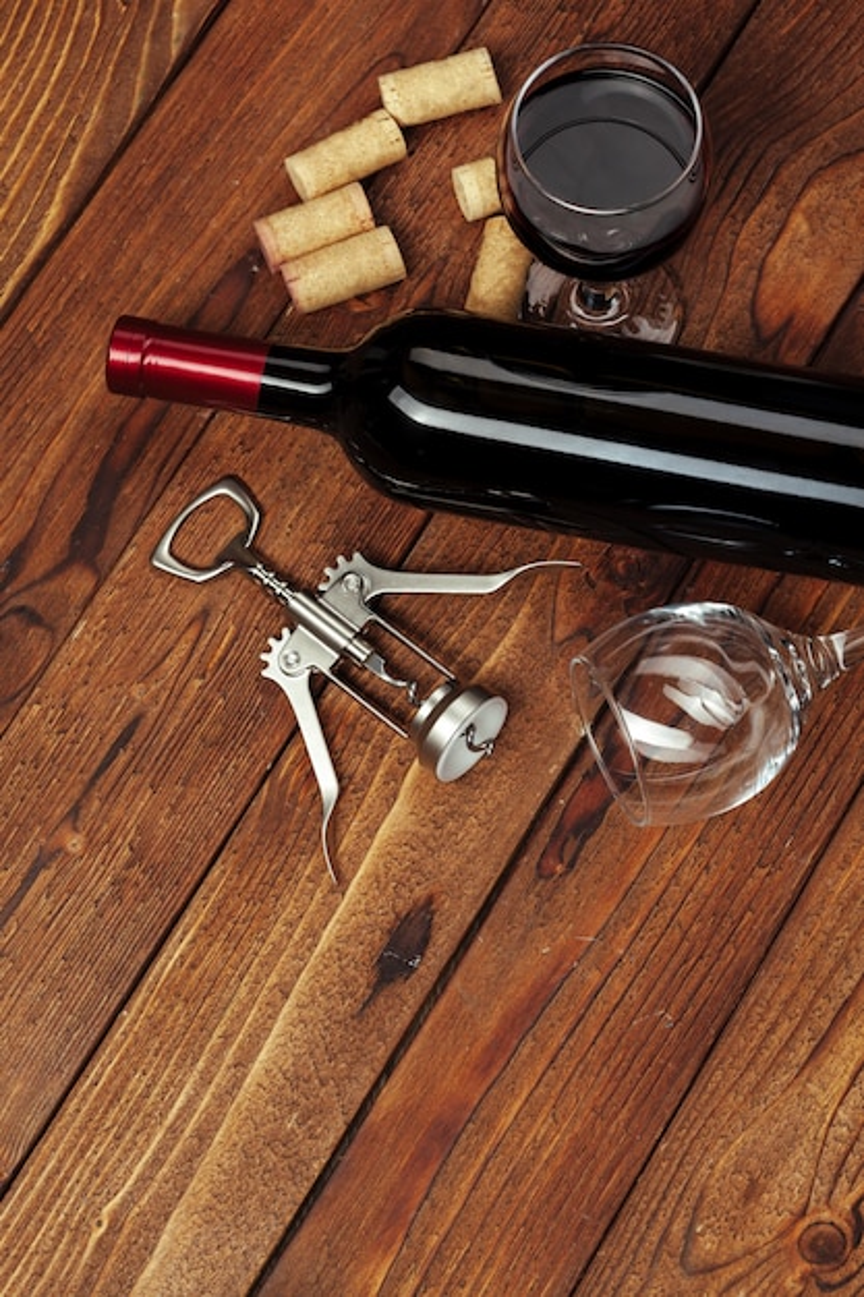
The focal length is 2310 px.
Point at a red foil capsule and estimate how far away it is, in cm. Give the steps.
Pixel: (185, 365)
Opposite edges: (108, 353), (260, 378)
Size in pixels = √((260 - 108)² + (378 - 353)²) = 154 px
True size ≈ 5.6 cm
Depth = focal length · true size / size in pixels = 2310 · 5.6 / 154 = 84.0 cm
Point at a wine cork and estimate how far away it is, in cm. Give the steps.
Pixel: (344, 270)
Opposite edges: (289, 291), (398, 249)
Size in pixels = √((398 - 289)² + (291 - 249)²) = 117 px
True size ≈ 4.7 cm
Depth = focal length · true size / size in pixels = 2310 · 4.7 / 117 = 92.8 cm
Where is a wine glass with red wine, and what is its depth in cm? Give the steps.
Pixel: (603, 185)
Opposite edges: (603, 44), (606, 330)
Size in pixels = √((606 - 603)² + (330 - 44)²) = 286 px
True size ≈ 10.6 cm
Depth = focal length · true size / size in pixels = 2310 · 10.6 / 286 = 85.6 cm
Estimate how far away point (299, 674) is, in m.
0.926
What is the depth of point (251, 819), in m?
0.931
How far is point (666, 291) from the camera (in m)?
0.933
